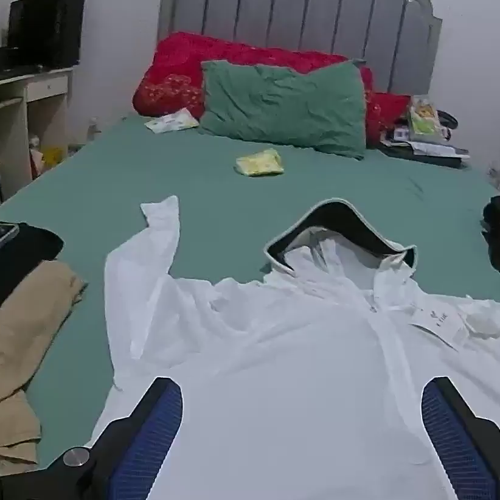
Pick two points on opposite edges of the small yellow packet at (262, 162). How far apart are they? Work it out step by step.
Physical size ≈ 11.4 cm
Edge pixels: (237, 166), (280, 160)
Size in pixels = sqrt((280 - 237)^2 + (166 - 160)^2) = 43 px
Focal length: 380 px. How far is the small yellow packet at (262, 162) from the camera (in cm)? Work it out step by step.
Depth = focal length * physical size / size in pixels = 380 * 11.4 / 43 = 100.7 cm
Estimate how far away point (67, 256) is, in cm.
51.2
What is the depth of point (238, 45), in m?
1.435
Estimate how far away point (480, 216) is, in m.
0.944
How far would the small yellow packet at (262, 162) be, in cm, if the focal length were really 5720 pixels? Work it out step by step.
Depth = focal length * physical size / size in pixels = 5720 * 11.4 / 43 = 1516.5 cm
